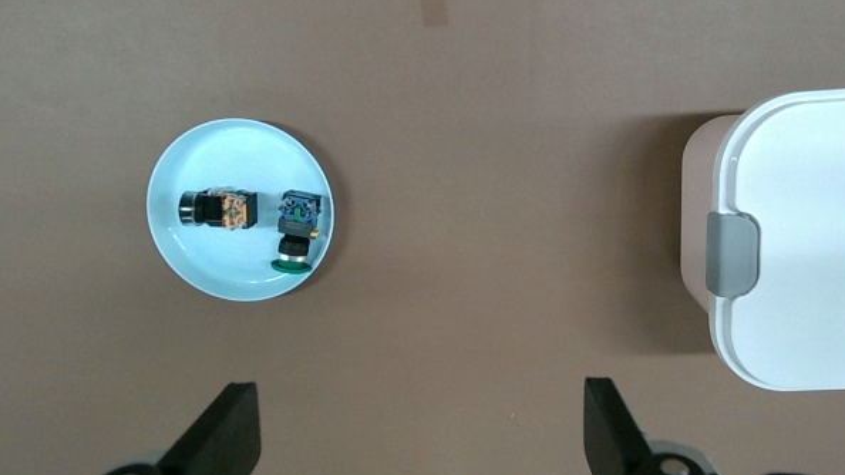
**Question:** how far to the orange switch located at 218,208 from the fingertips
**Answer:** About 42.6 cm from the orange switch located at 218,208.

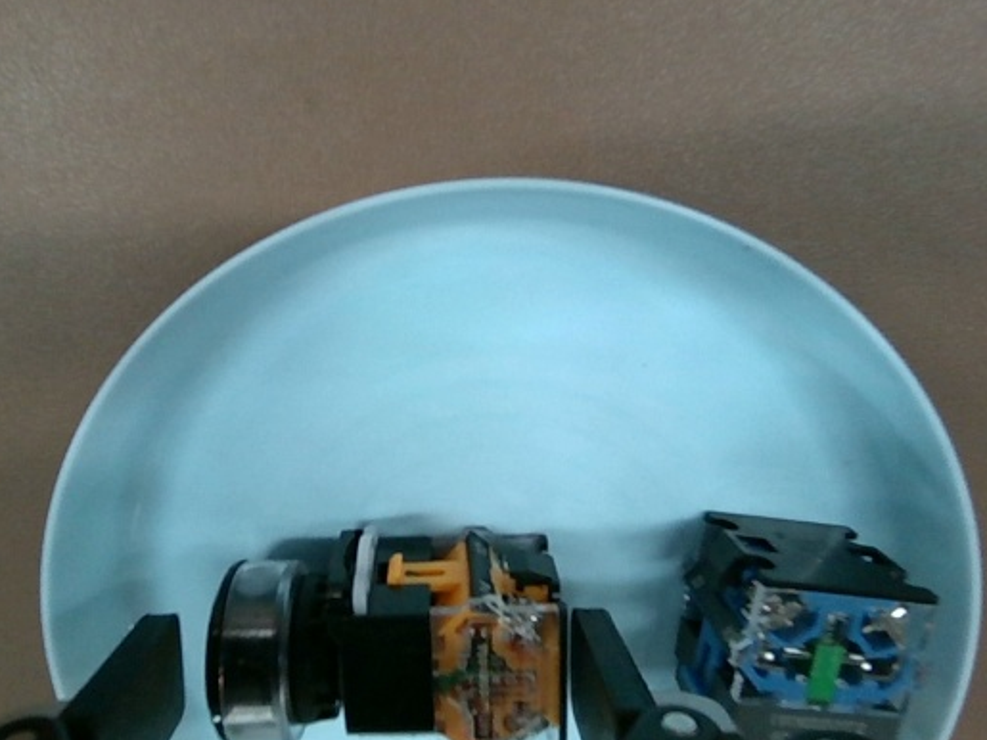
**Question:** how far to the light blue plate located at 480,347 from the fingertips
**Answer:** About 6.9 cm from the light blue plate located at 480,347.

